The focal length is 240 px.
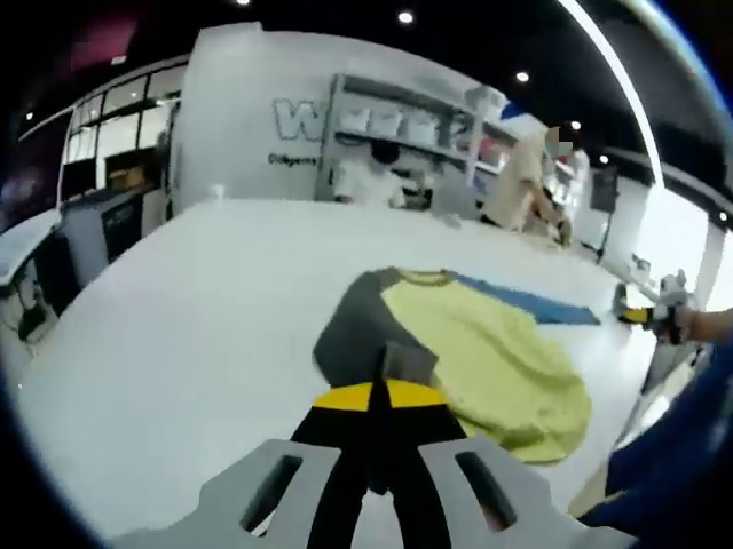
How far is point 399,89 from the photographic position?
1.92m

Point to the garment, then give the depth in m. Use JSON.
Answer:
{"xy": [481, 355], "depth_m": 0.286}

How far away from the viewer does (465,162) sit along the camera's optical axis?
258.4 cm

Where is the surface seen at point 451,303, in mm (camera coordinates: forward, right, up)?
(403, 136, -49)

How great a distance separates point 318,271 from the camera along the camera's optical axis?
0.44m

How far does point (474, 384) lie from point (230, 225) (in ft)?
2.27

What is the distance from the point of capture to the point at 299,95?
2.05 meters

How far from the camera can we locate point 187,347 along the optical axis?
215 mm

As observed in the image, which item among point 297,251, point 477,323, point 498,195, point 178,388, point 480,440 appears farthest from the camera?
point 498,195

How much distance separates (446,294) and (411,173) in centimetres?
272.7

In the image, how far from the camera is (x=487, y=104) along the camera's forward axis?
6.856ft

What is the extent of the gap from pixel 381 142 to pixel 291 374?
176.6 centimetres

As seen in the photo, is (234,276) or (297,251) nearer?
(234,276)

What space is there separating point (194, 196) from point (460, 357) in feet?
9.41

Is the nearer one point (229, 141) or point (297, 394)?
point (297, 394)

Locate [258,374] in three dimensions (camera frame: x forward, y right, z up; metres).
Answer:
(0.214, -0.116, -0.101)

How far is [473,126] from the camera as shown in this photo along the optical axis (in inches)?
84.79

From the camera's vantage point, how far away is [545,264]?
32.15 inches
